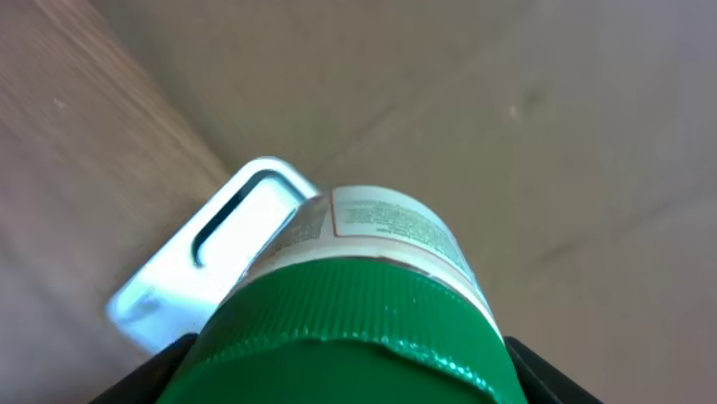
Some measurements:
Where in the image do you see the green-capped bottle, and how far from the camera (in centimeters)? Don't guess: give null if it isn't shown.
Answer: <381, 222>, 9.4 centimetres
